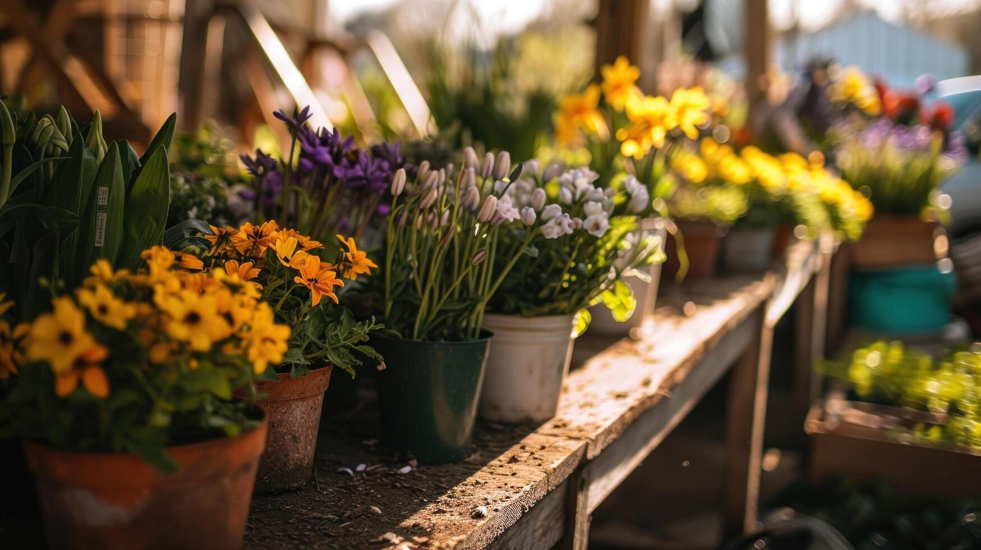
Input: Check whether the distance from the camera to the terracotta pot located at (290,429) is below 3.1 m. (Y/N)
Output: Y
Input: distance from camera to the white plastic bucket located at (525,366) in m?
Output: 1.48
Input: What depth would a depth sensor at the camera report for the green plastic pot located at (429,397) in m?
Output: 1.33
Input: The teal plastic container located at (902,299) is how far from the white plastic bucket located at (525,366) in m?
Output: 2.34
